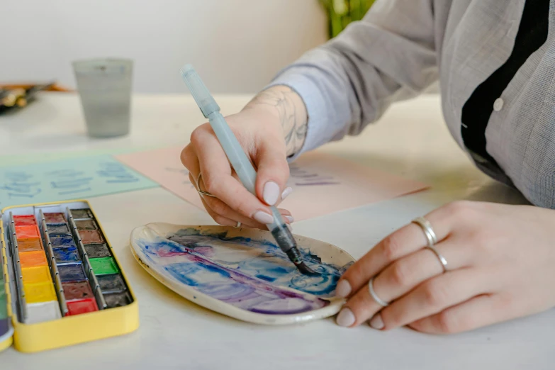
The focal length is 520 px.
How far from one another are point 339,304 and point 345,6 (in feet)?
6.60

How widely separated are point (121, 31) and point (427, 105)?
1.52 meters

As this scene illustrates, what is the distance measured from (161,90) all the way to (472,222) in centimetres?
214

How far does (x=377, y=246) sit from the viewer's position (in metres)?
0.35

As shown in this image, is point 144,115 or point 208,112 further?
point 144,115

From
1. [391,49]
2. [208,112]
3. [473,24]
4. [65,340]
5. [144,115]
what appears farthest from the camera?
[144,115]

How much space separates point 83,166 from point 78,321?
0.42 metres

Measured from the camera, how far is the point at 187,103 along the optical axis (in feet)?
3.57

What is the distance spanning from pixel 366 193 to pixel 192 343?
34 centimetres

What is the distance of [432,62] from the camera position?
2.42ft

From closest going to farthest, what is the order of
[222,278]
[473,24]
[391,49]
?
[222,278]
[473,24]
[391,49]

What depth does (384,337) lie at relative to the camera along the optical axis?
0.34m

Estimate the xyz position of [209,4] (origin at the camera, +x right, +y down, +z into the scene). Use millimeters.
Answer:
(-294, -780, 2234)

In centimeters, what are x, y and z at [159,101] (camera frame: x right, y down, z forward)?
(-25, -18, 112)

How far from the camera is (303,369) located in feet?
1.01

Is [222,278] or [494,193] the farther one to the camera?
[494,193]

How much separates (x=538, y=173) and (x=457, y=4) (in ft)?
0.78

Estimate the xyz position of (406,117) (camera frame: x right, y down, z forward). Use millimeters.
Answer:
(252, -132, 1010)

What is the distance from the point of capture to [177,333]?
13.4 inches

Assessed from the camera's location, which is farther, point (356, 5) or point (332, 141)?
point (356, 5)

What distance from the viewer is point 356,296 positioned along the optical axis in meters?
0.35

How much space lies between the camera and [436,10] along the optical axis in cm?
67

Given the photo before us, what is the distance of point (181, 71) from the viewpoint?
1.55 ft
